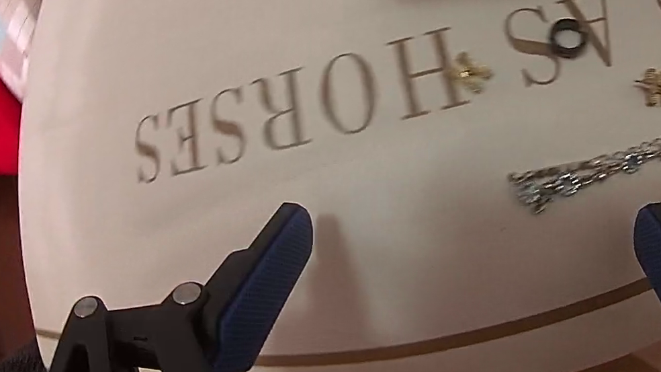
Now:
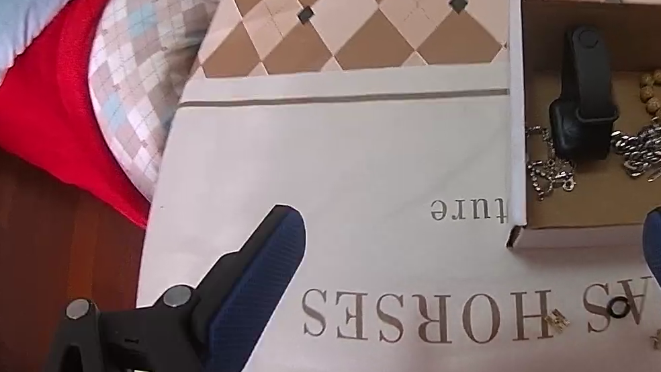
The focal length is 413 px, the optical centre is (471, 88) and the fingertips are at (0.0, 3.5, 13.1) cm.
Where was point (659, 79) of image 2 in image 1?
out of view
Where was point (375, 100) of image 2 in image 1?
out of view
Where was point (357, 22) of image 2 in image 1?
out of view
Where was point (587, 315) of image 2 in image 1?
[518, 58]
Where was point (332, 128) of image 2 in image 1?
out of view
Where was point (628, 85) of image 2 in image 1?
out of view
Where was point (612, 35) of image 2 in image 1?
out of view
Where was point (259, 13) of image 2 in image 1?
out of view
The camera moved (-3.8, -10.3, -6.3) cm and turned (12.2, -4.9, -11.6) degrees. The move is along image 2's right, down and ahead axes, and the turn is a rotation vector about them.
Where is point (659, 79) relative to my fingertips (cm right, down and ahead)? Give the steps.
Match in image 1: out of view, so can't triangulate
Depth ≈ 25.9 cm
Right of the camera ≈ 12.7 cm
Down from the camera ≈ -0.6 cm
Offset = (right, down, depth) − fingertips = (12.7, -0.6, 25.9) − (0.0, 3.5, 13.1) = (12.7, -4.1, 12.8) cm
Between the fingers? no
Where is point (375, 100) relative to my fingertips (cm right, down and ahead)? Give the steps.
Match in image 1: out of view, so can't triangulate
Depth ≈ 26.8 cm
Right of the camera ≈ -6.4 cm
Down from the camera ≈ 0.8 cm
Offset = (right, down, depth) − fingertips = (-6.4, 0.8, 26.8) − (0.0, 3.5, 13.1) = (-6.4, -2.7, 13.7) cm
Between the fingers? no
